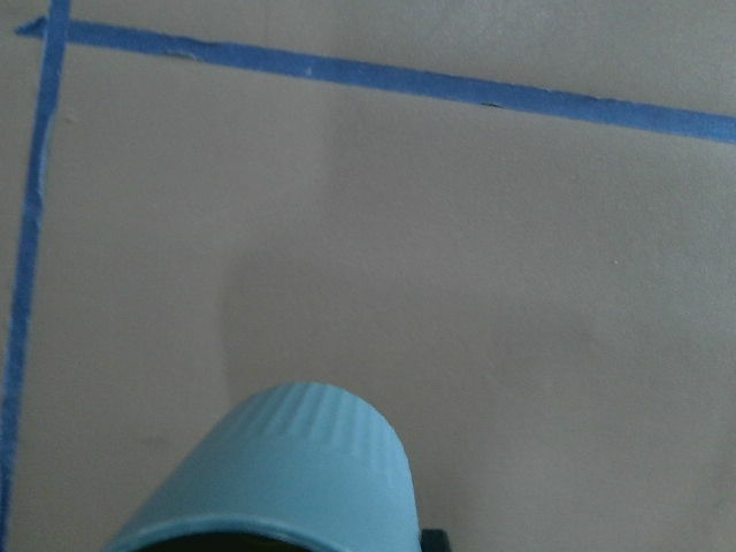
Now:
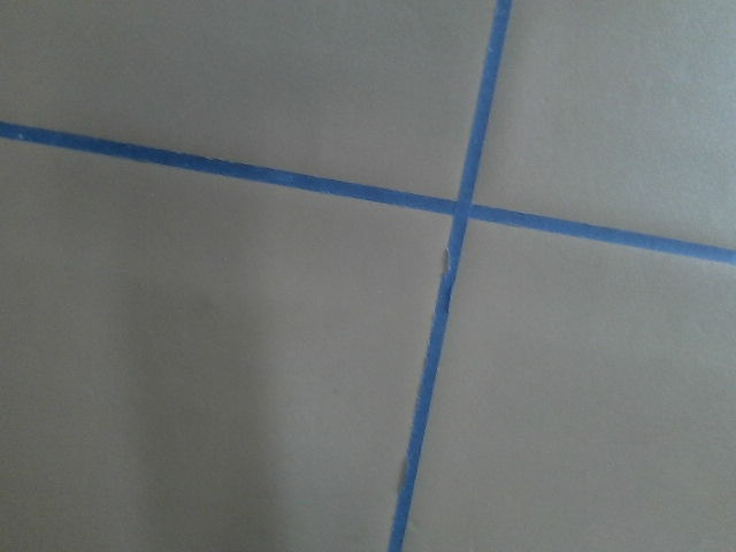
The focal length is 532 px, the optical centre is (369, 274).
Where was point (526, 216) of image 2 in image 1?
out of view
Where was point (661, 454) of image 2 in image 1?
out of view
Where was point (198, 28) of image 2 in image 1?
out of view
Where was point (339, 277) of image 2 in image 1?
out of view
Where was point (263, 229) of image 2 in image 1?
out of view
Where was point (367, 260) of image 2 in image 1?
out of view
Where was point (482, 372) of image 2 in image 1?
out of view
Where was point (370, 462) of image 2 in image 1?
out of view
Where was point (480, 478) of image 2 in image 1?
out of view
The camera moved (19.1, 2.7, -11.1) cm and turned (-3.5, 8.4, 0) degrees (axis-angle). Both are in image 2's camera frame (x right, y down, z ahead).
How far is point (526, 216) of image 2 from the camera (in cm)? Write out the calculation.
In image 1: out of view, so can't triangulate
Depth by eye ~ 35.5 cm
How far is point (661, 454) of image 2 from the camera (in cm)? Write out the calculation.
In image 1: out of view, so can't triangulate
Depth by eye ~ 38.4 cm
